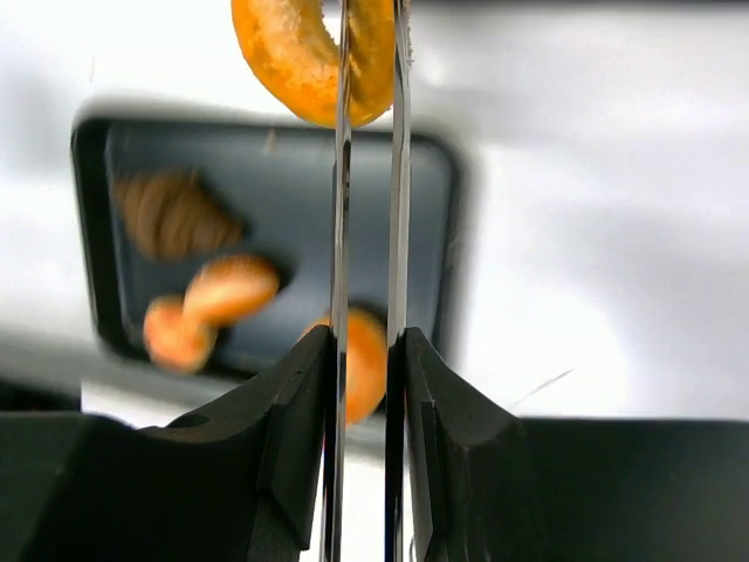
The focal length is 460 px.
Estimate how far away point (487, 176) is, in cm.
33.5
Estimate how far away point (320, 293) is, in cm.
39.7
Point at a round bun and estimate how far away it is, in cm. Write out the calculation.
Pixel: (235, 286)
Edge pixels: (184, 312), (272, 266)
Apparent size = sqrt((272 - 184)^2 + (312 - 266)^2) = 99 px
Real size ≈ 8.4 cm
Depth = focal length * real size / apparent size = 460 * 8.4 / 99 = 39.0 cm
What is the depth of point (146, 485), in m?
0.041
